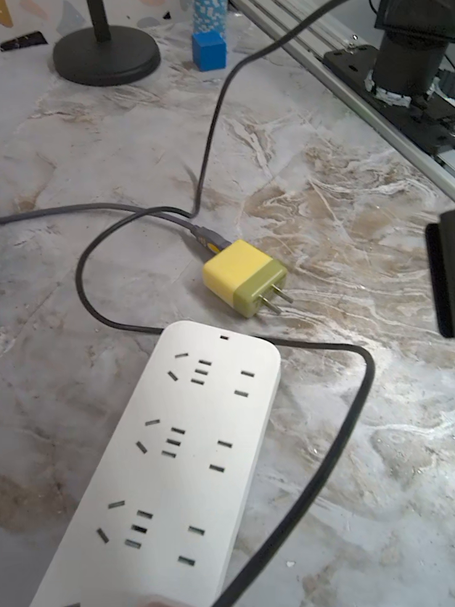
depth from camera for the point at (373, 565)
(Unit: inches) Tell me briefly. 8.9 in from the camera.
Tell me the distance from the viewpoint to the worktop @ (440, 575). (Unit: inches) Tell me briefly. Around 8.8 in.
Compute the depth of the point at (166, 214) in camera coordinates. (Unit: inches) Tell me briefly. Roughly 14.1 in.
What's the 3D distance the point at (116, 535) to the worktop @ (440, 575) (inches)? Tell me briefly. Around 6.3 in.
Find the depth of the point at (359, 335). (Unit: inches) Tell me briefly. That's 11.8 in.
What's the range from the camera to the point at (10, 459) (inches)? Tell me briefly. Maybe 10.1 in.
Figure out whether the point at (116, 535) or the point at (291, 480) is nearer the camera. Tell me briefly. It looks like the point at (116, 535) is nearer.
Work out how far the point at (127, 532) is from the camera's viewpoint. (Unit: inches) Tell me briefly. The point at (127, 532) sits about 8.3 in away.
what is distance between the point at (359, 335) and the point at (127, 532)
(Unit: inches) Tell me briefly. ~7.2 in
